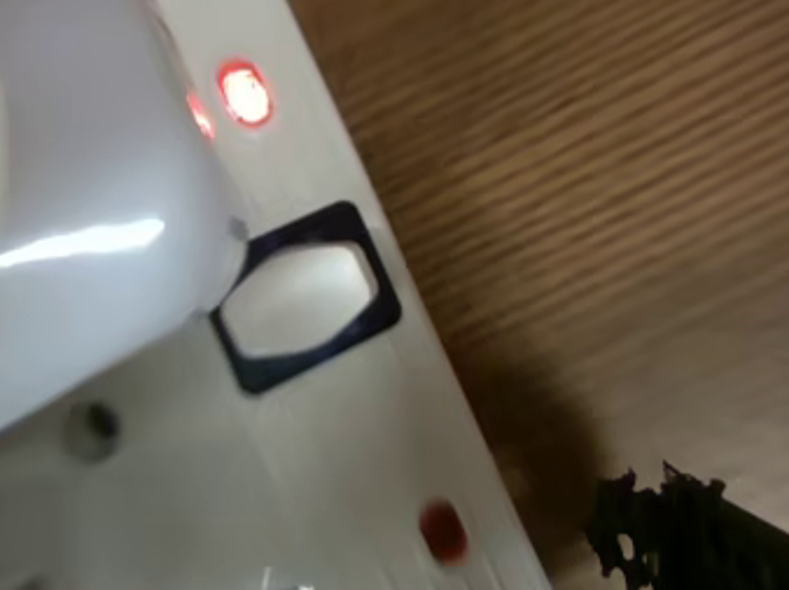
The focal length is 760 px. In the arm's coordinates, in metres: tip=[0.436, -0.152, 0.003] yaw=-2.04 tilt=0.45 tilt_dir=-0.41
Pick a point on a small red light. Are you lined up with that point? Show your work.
Small red light: at (243, 89)
Spot straight below the gripper: (285, 516)
Gap right in the image ≈ -0.004 m
Gap up in the image ≈ 0.051 m
Image right, in the arm's axes = (cos(yaw), sin(yaw)) = (cos(-2.04), sin(-2.04)) = (-0.452, -0.892)
Image up, in the arm's axes = (-sin(yaw), cos(yaw)) = (0.892, -0.452)
Move = gap right × image right + gap up × image up = -0.004 × (-0.452, -0.892) + 0.051 × (0.892, -0.452) = (0.047, -0.019) m
Goal = tip + move = (0.436, -0.152) + (0.047, -0.019) = (0.483, -0.171) m
Length of the move = √(0.047² + (-0.019)²) = 0.051 m
Lined up (within 0.02 m)? 0.051 ≥ 0.02, so no
